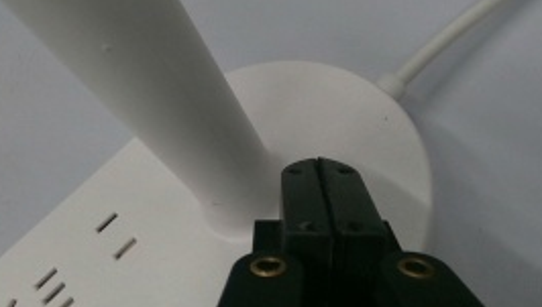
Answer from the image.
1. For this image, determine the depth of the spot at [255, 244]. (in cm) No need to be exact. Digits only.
8
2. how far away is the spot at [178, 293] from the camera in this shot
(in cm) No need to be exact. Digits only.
12
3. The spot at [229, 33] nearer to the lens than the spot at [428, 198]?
no
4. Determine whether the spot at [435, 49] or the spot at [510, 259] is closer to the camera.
spot at [510, 259]
